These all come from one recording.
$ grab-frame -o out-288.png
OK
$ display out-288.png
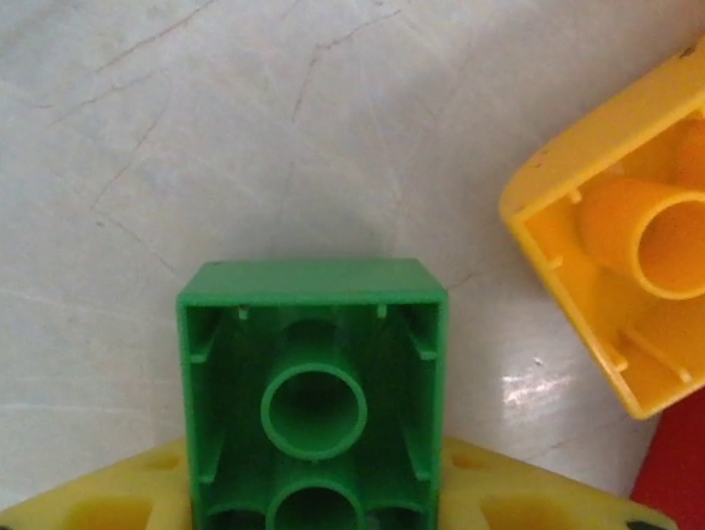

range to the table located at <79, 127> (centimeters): 8.1
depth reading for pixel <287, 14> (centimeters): 7.8
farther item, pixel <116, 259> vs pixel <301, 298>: pixel <116, 259>
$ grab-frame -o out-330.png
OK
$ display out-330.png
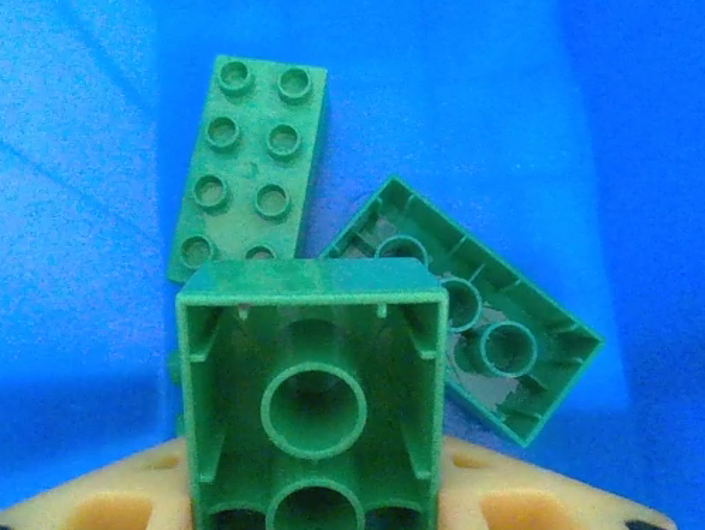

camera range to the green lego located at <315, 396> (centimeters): 8.2
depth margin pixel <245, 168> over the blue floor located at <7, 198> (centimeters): 5.4
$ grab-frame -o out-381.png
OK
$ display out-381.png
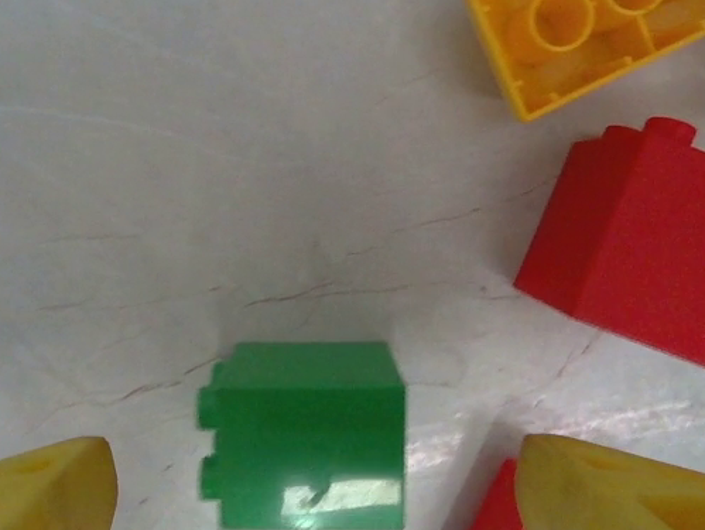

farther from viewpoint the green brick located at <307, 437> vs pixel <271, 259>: pixel <271, 259>
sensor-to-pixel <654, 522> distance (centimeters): 6.6
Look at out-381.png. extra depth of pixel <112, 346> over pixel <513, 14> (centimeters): 2.3
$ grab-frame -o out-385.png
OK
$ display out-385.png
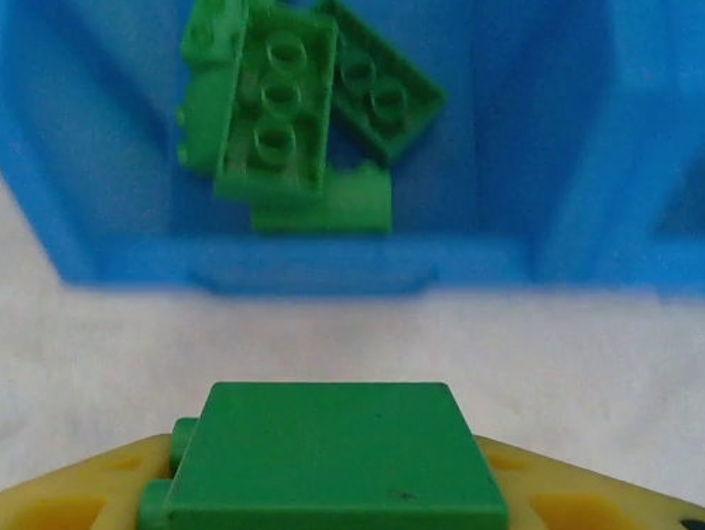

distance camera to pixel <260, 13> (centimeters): 18.0
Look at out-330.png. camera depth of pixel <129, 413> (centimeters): 12.4
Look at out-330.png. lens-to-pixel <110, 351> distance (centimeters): 11.7
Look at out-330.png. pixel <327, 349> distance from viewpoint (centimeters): 7.2
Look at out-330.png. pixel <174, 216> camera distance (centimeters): 15.6
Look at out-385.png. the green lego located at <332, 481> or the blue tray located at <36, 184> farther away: blue tray
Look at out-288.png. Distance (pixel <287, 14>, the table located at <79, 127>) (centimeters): 3.6
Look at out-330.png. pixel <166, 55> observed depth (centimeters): 16.4
